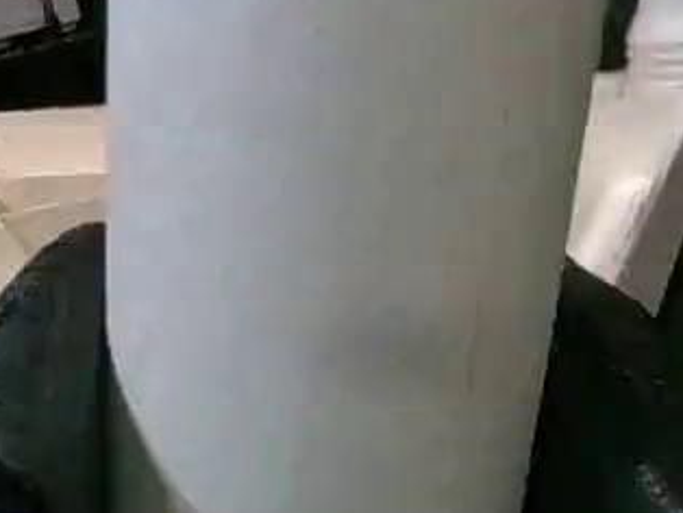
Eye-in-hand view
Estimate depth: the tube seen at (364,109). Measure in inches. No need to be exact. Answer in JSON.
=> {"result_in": 2}
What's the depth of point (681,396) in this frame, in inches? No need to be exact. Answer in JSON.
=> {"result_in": 3}
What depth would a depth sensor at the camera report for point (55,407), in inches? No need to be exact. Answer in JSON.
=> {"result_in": 3}
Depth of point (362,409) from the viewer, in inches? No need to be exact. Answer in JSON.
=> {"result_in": 3}
